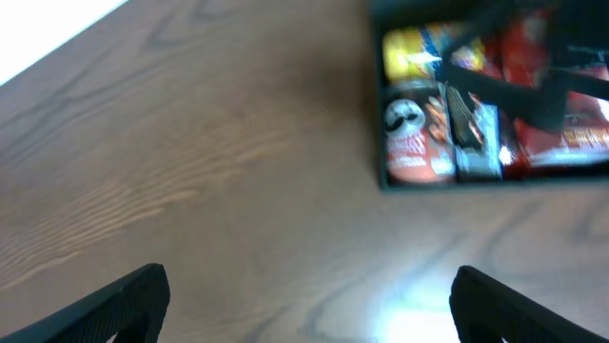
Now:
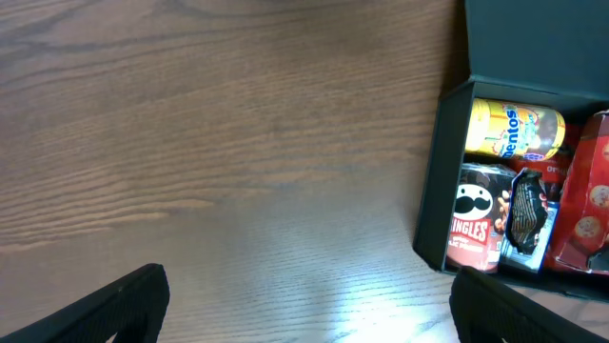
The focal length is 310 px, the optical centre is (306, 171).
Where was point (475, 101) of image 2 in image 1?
[388, 33]
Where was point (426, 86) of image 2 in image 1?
[361, 44]
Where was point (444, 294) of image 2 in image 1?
[426, 237]
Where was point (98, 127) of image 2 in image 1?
[108, 149]
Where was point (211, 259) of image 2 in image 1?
[202, 242]
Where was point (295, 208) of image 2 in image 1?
[266, 180]
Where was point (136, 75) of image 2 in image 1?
[131, 102]
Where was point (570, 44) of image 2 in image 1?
out of view
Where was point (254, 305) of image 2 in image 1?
[243, 280]
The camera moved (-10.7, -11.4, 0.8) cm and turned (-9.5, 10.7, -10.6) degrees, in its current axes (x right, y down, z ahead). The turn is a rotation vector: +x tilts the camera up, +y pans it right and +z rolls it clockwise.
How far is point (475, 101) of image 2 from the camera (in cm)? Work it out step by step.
Match in image 1: (388, 33)
Lens distortion: small
Without the rotation = (388, 33) rotated by (9.5, -10.7, 10.6) degrees = (363, -13)
Shift in y = -13 - 101 = -114 px
Pixels from centre = -13 - 171 = -184 px
Depth = (focal length * move down - pixels from centre * move ahead) / shift = (310 * (-11.4) - (-184) * 0.8) / (-114) = (-3534 - (-147.2)) / (-114) = -3386.8 / (-114) = 29.7 cm
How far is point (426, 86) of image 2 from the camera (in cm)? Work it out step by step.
Match in image 1: (361, 44)
Lens distortion: small
Without the rotation = (361, 44) rotated by (9.5, -10.7, 10.6) degrees = (333, -9)
Shift in y = -9 - 86 = -95 px
Pixels from centre = -9 - 171 = -180 px
Depth = (focal length * move down - pixels from centre * move ahead) / shift = (310 * (-11.4) - (-180) * 0.8) / (-95) = (-3534 - (-144)) / (-95) = -3390 / (-95) = 35.7 cm
